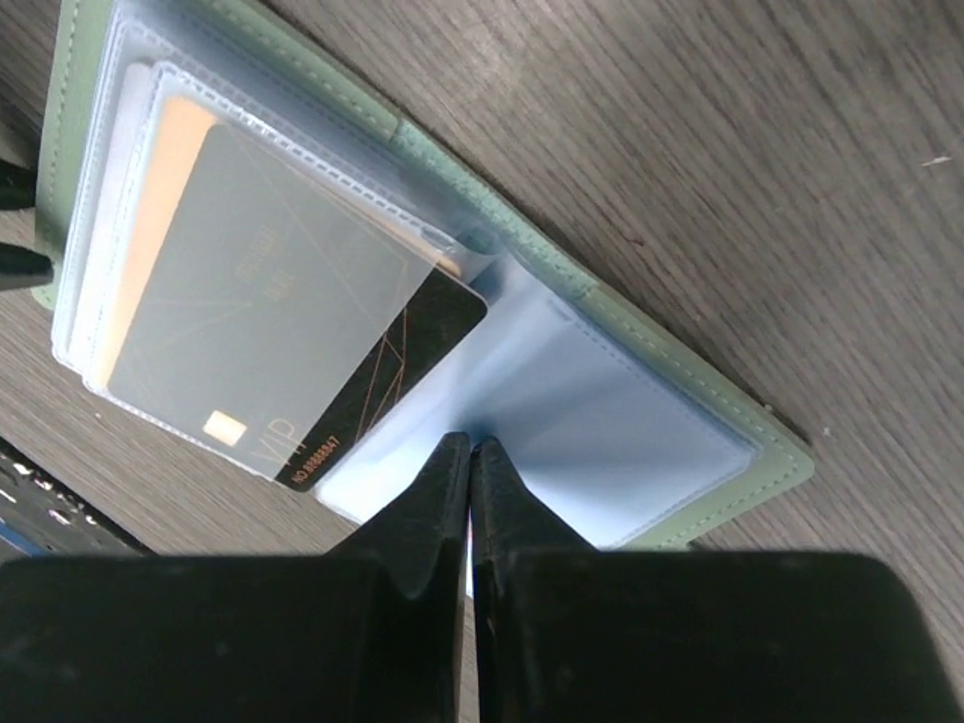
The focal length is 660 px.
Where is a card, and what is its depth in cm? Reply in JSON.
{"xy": [287, 313], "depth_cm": 12.5}
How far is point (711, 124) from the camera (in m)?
0.10
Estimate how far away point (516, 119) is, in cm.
10.6
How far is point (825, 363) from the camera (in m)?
0.12
